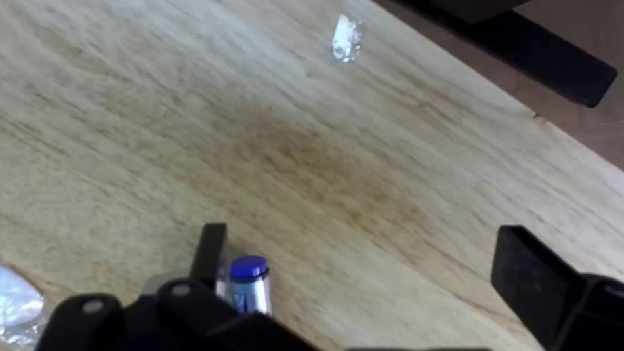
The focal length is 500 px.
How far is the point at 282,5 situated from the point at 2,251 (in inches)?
7.03

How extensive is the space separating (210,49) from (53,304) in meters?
0.147

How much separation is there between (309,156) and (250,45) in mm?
56

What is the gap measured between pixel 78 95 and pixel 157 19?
51 millimetres

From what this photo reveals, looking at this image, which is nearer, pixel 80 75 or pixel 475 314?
pixel 80 75

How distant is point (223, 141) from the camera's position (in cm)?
22.6

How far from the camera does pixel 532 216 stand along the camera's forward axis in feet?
0.767

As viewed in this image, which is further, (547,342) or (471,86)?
(471,86)

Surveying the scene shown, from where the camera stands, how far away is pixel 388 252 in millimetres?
235

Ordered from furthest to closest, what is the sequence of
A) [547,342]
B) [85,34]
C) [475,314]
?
[475,314], [85,34], [547,342]

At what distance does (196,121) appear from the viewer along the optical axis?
224 mm

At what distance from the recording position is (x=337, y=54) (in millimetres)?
221

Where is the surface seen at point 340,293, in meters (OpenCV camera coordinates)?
(0.013, 0.057, 0.238)

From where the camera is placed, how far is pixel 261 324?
94 mm

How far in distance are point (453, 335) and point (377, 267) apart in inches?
1.95

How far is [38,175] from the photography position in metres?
0.226

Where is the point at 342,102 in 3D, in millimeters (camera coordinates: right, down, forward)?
(13, -32, 224)

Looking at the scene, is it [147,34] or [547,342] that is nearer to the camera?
[547,342]

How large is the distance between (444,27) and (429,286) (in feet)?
2.368

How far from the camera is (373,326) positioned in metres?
0.241

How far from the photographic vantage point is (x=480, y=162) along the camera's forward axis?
23.0cm

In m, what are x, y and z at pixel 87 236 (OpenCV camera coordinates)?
(-0.108, 0.029, 0.232)

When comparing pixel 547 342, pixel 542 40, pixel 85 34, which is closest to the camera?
pixel 547 342
